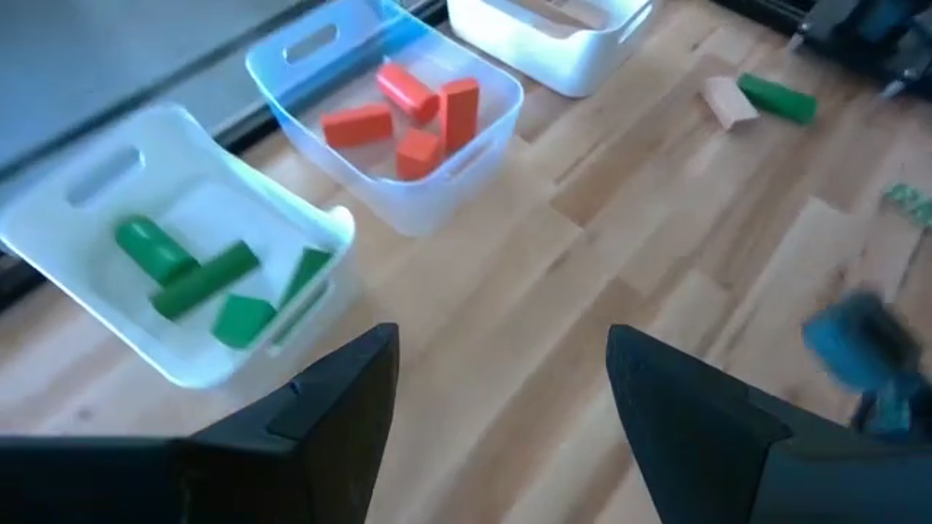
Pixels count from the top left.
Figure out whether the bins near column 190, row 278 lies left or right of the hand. left
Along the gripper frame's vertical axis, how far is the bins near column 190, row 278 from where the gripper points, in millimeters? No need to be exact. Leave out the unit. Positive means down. 69
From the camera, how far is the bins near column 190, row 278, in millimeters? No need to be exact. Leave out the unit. 338
